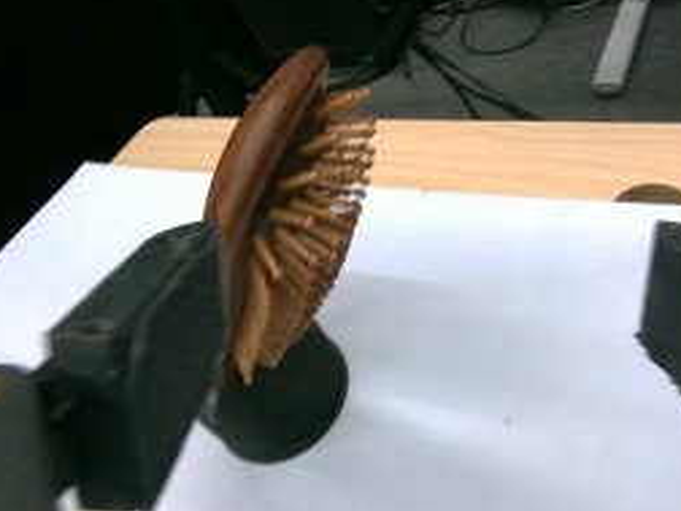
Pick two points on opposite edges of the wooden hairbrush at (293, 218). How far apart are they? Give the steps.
True span ≈ 4.4 cm
Endpoints: (208, 190), (349, 237)
Apparent span = √((349 − 208)² + (237 − 190)²) = 149 px
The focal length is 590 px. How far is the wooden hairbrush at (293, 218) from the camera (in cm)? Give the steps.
Depth = focal length × true span / apparent span = 590 × 4.4 / 149 = 17.4 cm
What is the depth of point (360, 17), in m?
1.640
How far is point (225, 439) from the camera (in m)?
0.304
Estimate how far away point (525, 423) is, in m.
0.284
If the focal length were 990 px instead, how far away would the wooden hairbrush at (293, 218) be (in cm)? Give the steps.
Depth = focal length × true span / apparent span = 990 × 4.4 / 149 = 29.2 cm
